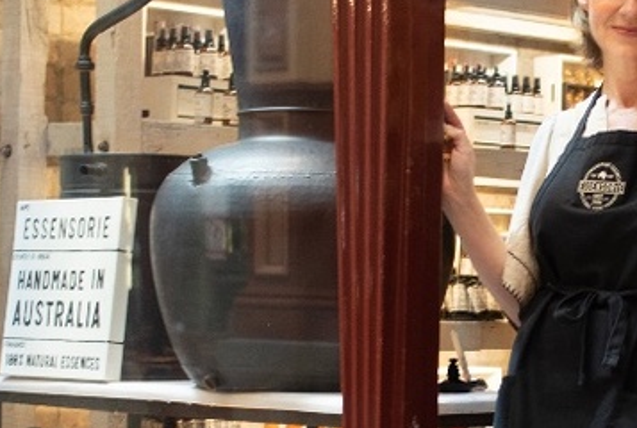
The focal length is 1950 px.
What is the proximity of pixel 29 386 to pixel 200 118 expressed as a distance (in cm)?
68

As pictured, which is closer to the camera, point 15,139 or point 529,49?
point 15,139

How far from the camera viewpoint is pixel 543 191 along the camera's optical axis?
2.60 m

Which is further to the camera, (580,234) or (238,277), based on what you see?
(238,277)

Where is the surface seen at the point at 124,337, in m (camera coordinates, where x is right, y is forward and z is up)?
(-0.33, 3.34, -0.21)

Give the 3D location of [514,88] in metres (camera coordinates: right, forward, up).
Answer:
(0.54, 5.40, 0.35)

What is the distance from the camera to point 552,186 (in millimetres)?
2579

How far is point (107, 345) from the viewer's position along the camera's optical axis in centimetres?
337

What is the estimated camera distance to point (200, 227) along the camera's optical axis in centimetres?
319

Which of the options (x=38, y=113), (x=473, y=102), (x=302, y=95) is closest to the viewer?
(x=302, y=95)

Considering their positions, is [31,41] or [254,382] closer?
[254,382]

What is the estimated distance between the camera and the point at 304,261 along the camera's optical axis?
2.94 metres

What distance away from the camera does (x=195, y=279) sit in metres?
3.20

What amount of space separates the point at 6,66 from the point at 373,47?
1.22m

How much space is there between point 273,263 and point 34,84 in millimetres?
819

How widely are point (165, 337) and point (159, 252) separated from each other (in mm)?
149

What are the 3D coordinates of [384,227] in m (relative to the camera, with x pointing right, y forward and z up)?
(0.09, 2.67, -0.02)

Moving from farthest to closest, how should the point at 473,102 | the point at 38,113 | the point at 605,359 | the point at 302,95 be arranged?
1. the point at 473,102
2. the point at 38,113
3. the point at 302,95
4. the point at 605,359

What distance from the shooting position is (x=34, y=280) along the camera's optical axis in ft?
11.7

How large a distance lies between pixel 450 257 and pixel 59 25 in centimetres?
95

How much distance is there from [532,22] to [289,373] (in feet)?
8.23

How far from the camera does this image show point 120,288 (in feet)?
11.1

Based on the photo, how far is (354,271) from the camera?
2.71m
